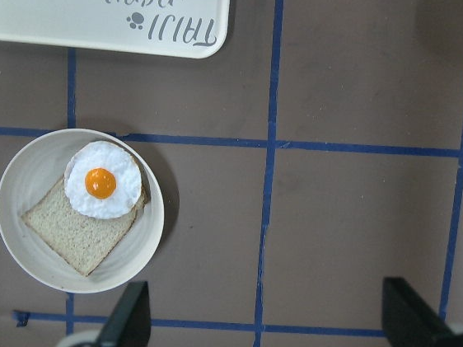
Query: how much further does the gripper need to advance to be level with the fried egg
Use a full sentence.
Result: Measured along the approach axis, the fingertips are short of the fried egg by 28.1 centimeters.
Query: Based on the wrist camera, what up or down move of the end effector aligns it with the fried egg? Use a full sentence.
Result: The vertical component of the fried egg's offset from the gripper axis, in the wrist image, is 0.4 centimeters up.
Query: What is the lateral distance, with direction, from the gripper tips to the fried egg? Use a full sentence.
Result: Compared with the fingertips, the fried egg sits off to the side by 16.6 centimeters left.
